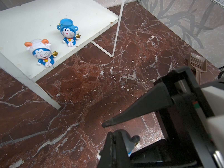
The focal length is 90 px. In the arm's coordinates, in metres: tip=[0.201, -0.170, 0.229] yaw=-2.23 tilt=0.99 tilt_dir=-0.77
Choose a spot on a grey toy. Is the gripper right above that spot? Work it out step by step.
Grey toy: pixel (131, 141)
Going straight down, the gripper lands at: (102, 140)
Offset right in the picture ≈ 0.020 m
Offset up in the picture ≈ -0.003 m
Picture right, in the arm's axes = (cos(yaw), sin(yaw)) = (cos(-2.23), sin(-2.23)) = (-0.612, -0.790)
Picture up, in the arm's axes = (-sin(yaw), cos(yaw)) = (0.790, -0.612)
Move = offset right × picture right + offset up × picture up = 0.020 × (-0.612, -0.790) + (-0.003) × (0.790, -0.612) = (-0.015, -0.014) m
New position = tip + move = (0.201, -0.170) + (-0.015, -0.014) = (0.186, -0.184) m
Length of the move = √((-0.015)² + (-0.014)²) = 0.021 m
Lined up (within 0.02 m)? 0.021 ≥ 0.02, so no
